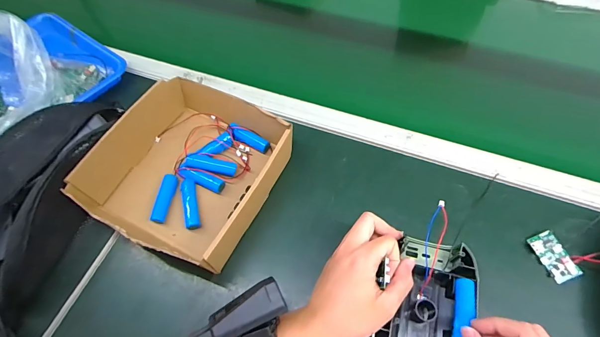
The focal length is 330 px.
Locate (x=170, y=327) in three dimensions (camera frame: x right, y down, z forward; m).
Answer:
(-0.145, 0.179, 0.372)

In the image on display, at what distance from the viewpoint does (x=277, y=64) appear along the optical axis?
3.663 feet

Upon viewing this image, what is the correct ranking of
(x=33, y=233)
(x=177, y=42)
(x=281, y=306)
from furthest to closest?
(x=177, y=42), (x=33, y=233), (x=281, y=306)

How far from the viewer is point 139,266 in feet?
1.34

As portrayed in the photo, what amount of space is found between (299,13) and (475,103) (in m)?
0.60

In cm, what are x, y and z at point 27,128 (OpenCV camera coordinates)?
(-38.5, -5.6, 46.6)

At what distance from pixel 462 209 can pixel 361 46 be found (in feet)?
2.42

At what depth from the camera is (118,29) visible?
1283 millimetres

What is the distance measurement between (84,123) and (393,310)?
457mm

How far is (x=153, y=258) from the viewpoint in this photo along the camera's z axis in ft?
1.35

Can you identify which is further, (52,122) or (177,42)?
(177,42)

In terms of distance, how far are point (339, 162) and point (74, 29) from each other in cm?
53.1

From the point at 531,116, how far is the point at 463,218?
0.74 m

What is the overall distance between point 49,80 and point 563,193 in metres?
0.73

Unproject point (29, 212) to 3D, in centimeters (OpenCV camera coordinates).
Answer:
(-29.6, 4.8, 36.1)

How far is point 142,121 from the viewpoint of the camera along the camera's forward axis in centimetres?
46.7

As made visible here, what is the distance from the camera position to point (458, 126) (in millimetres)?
1063

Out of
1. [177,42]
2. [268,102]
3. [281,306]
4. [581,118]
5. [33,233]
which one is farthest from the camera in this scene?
[177,42]

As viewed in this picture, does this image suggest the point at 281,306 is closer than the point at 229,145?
Yes

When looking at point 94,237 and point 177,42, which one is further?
point 177,42

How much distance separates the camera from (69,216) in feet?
1.36

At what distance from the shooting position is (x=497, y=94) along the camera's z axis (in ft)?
3.16

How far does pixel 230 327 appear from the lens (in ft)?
0.95
